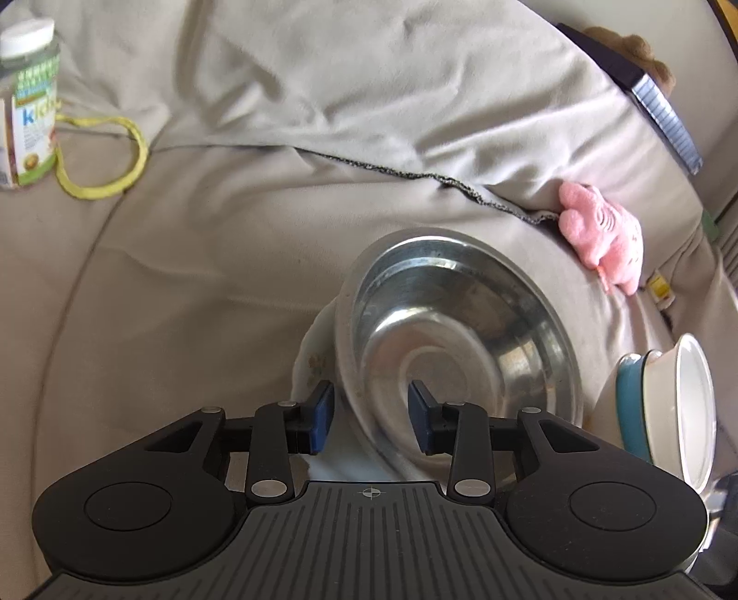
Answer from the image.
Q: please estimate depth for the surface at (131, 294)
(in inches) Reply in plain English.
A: The camera is separated from the surface at (131, 294) by 7.7 inches.
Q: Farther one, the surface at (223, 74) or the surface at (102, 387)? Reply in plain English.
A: Given the surface at (223, 74) and the surface at (102, 387), the farther one from the lens is the surface at (223, 74).
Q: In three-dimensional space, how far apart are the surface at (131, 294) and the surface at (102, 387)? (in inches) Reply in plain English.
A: Going straight from the surface at (131, 294) to the surface at (102, 387) covers 2.7 inches.
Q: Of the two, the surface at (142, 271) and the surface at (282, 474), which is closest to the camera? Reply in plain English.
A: For the surface at (142, 271) versus the surface at (282, 474), closer to the camera is the surface at (282, 474).
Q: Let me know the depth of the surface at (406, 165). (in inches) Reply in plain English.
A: The distance between the lens and the surface at (406, 165) is 15.3 inches.
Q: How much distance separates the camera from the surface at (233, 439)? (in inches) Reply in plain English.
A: Seen from the camera, the surface at (233, 439) lies at a depth of 3.4 inches.
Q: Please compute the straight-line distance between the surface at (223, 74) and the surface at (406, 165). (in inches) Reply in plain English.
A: A string stretched from the surface at (223, 74) to the surface at (406, 165) would measure 9.6 inches.
